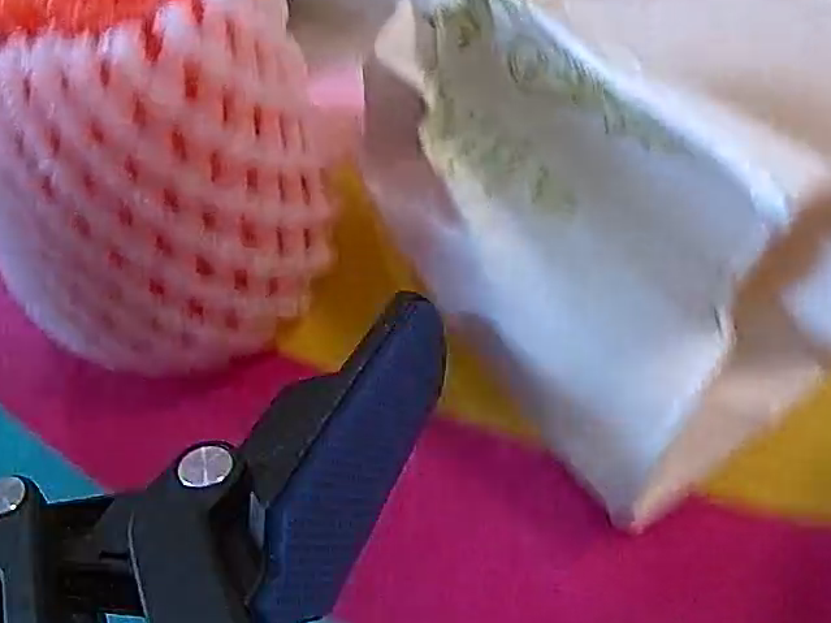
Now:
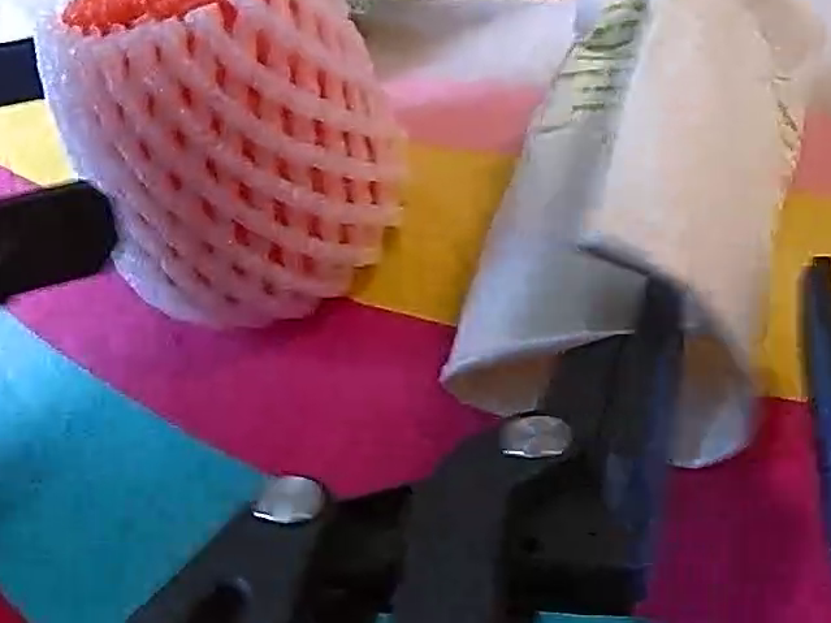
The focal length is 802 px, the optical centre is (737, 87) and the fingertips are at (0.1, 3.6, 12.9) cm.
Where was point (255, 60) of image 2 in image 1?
[182, 98]
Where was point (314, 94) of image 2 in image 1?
[248, 136]
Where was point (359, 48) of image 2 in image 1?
[298, 68]
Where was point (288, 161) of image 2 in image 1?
[215, 211]
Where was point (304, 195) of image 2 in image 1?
[232, 248]
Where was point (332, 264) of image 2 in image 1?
[256, 318]
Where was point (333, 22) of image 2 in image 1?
[272, 45]
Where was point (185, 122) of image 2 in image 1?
[95, 165]
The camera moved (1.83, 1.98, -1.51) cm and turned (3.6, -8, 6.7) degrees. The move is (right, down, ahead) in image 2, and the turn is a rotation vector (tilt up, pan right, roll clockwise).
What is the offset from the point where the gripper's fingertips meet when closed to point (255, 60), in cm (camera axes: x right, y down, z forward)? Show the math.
In image 1: (182, 98)
Lens distortion: too large to triangulate
Depth by eye: about 12.3 cm
Right of the camera: about -8.5 cm
Down from the camera: about -0.5 cm
Offset = (right, down, depth) - fingertips = (-8.5, -0.5, 12.3) - (0.1, 3.6, 12.9) = (-8.6, -4.1, -0.6) cm
Would closing now pinch that exact spot? no
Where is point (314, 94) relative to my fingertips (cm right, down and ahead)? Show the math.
In image 1: (248, 136)
Lens distortion: significant, but it mostly cancels in the depth
Without the rotation = (248, 136) rotated by (-3.6, 8, -6.7) degrees = (398, 229)
Disparity in y = 229 - 94 = 135 px
Pixels from centre = 229 - 87 = 142 px
Depth = (focal length * move down - pixels from centre * move ahead) / disparity = (802 * 1.98 - 142 * (-1.51)) / 135 = (1587.96 - (-214.42)) / 135 = 1802.38 / 135 = 13.4 cm
Right of the camera: about -7.9 cm
Down from the camera: about 0.1 cm
Offset = (right, down, depth) - fingertips = (-7.9, 0.1, 13.4) - (0.1, 3.6, 12.9) = (-8.0, -3.5, 0.5) cm
Would closing now pinch that exact spot? no
